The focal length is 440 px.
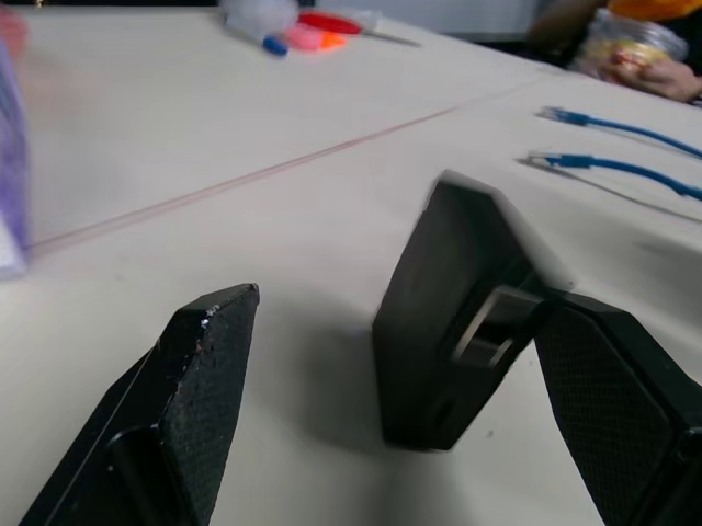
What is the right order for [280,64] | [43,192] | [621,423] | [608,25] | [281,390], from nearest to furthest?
[621,423] < [281,390] < [43,192] < [280,64] < [608,25]

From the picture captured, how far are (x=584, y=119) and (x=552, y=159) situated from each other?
13.1 centimetres

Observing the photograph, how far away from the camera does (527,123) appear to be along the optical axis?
1.145 feet

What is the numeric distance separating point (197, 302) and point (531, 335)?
6.6 centimetres

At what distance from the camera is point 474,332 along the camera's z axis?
0.280 feet

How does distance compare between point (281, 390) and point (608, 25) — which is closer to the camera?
point (281, 390)

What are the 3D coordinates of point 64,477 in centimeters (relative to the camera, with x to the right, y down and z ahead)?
(-3.7, 2.7, 5.5)

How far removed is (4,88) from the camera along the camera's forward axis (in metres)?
0.175

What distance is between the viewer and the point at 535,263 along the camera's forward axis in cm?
8.1

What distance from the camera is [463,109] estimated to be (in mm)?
352

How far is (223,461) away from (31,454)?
0.159ft

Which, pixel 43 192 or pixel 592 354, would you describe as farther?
pixel 43 192

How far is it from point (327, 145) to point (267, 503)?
199mm

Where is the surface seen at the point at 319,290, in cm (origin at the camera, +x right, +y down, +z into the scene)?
(-1.1, 0.9, 15.0)

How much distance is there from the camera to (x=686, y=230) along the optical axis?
0.235 m

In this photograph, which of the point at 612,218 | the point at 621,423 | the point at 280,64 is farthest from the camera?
the point at 280,64

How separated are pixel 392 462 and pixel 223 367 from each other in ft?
0.171

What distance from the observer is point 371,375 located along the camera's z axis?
0.127 meters

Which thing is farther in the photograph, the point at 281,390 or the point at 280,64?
the point at 280,64

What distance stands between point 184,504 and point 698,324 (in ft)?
0.624

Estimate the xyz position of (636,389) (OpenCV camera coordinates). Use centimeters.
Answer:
(4.3, 1.9, 6.5)

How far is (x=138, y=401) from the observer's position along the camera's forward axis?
6.1 centimetres

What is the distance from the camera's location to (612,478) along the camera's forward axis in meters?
0.069
